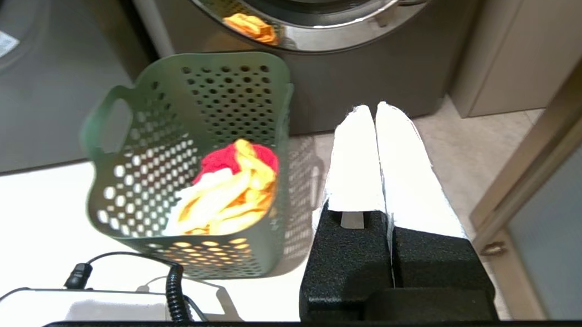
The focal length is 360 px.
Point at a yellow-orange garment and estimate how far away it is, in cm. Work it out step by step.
Pixel: (243, 23)
Endpoints: (230, 16), (276, 38)
Apparent size = √((276 - 230)² + (38 - 16)²) = 51 px
Actual size ≈ 9.4 cm
Distance = focal length · actual size / apparent size = 360 · 9.4 / 51 = 66.4 cm
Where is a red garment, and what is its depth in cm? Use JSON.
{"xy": [218, 160], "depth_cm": 80.6}
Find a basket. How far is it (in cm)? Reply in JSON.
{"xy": [206, 99], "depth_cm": 79.3}
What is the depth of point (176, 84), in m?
0.735
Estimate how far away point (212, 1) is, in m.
0.627
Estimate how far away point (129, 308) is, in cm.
48.4
